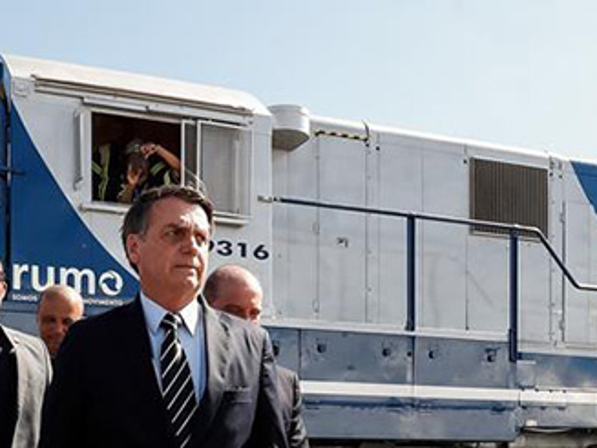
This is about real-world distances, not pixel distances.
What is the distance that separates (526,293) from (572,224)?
35.1 inches

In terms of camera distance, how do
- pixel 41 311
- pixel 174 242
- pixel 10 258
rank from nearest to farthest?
pixel 174 242 < pixel 41 311 < pixel 10 258

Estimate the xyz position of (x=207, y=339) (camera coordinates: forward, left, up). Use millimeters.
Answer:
(3076, 237, -303)

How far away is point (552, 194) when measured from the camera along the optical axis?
31.2ft

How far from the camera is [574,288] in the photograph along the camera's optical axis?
9.31m

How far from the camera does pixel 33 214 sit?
23.3 ft

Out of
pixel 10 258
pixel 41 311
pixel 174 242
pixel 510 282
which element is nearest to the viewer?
pixel 174 242

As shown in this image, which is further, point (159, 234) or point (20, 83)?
point (20, 83)

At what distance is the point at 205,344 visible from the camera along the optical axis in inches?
121

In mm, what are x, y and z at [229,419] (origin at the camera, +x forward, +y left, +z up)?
(2987, 177, -502)

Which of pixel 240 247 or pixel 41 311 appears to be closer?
pixel 41 311

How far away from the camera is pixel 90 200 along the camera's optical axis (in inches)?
285

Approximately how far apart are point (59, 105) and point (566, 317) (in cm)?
440

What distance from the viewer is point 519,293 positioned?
906 centimetres

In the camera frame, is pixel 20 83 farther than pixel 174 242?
Yes

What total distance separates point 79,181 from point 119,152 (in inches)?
14.1

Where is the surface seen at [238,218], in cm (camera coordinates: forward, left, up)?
(755, 38, 3)

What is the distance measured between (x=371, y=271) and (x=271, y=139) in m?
1.29

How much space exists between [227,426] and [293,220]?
530 cm

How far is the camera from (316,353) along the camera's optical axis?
25.2 feet

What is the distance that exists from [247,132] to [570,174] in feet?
10.7

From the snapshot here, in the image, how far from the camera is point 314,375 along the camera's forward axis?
762 centimetres

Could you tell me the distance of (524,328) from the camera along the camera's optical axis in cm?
906
